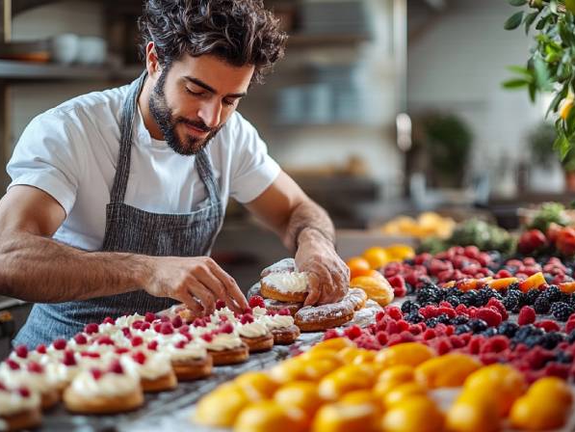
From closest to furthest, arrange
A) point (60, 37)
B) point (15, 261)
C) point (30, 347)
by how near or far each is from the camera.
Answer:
point (15, 261)
point (30, 347)
point (60, 37)

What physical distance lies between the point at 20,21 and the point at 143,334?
357cm

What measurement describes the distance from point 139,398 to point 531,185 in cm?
848

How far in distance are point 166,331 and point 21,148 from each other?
98 centimetres

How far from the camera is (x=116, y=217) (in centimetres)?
335

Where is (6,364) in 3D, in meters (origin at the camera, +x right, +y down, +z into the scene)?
(-0.69, 0.36, 2.24)

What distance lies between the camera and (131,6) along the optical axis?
6.67 meters

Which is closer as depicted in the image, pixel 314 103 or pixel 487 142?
pixel 314 103

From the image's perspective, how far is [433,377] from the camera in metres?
2.13

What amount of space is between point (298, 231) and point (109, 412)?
1.76 metres

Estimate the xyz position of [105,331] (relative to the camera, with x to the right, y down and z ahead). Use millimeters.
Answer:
(-517, 327, 2601)

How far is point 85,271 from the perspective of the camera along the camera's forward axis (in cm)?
277

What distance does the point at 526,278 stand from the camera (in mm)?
3376

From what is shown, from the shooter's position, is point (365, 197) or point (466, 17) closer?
point (365, 197)

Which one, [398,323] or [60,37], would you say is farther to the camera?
[60,37]

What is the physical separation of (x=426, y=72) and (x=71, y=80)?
5.65 meters

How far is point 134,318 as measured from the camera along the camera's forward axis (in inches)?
109

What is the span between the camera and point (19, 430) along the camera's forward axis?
6.36 ft

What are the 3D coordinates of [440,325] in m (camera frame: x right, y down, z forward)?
(0.44, 0.32, 2.63)

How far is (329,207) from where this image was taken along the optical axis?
25.4ft

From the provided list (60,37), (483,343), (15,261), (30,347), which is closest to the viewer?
(483,343)

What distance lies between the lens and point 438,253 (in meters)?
4.37

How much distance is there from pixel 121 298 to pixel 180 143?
2.02 ft
